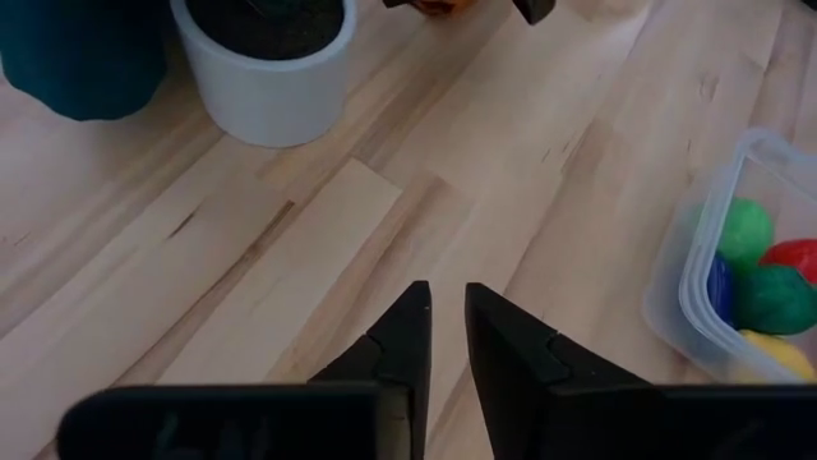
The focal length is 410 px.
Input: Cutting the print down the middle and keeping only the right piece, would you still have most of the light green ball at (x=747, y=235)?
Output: yes
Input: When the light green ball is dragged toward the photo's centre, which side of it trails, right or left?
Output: right
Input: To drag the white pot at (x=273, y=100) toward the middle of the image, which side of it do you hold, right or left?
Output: right
